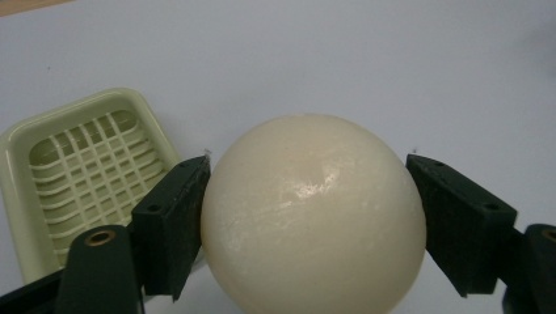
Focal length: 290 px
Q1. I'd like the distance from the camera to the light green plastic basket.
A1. 0.174 meters.

